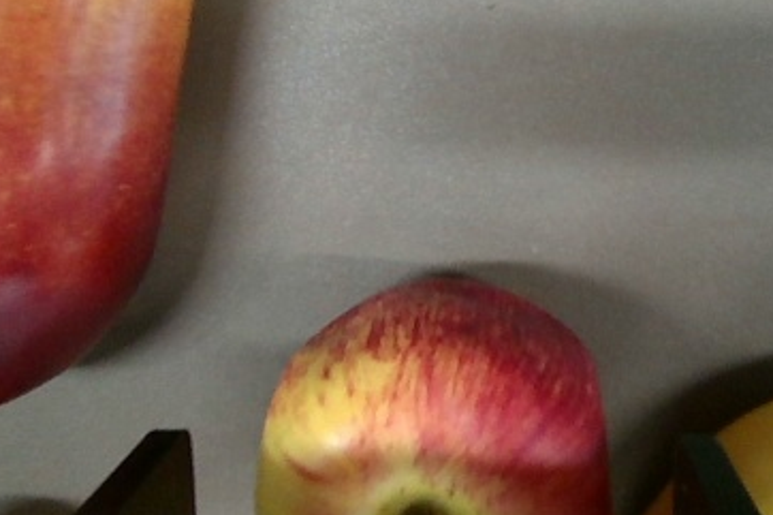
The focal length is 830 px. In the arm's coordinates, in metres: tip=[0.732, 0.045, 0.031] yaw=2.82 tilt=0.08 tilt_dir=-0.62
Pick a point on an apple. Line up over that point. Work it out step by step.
Apple: at (432, 488)
Spot straight below the gripper: (433, 480)
Offset right in the image ≈ 0.004 m
Offset up in the image ≈ 0.013 m
Image right, in the arm's axes = (cos(yaw), sin(yaw)) = (cos(2.82), sin(2.82)) = (-0.949, 0.316)
Image up, in the arm's axes = (-sin(yaw), cos(yaw)) = (-0.316, -0.949)
Move = offset right · image right + offset up · image up = 0.004 · (-0.949, 0.316) + 0.013 · (-0.316, -0.949) = (-0.008, -0.011) m
Goal = tip + move = (0.732, 0.045) + (-0.008, -0.011) = (0.724, 0.034) m
Distance to move = √((-0.008)² + (-0.011)²) = 0.014 m
Already lined up (within 0.02 m)? 0.014 < 0.02, so yes
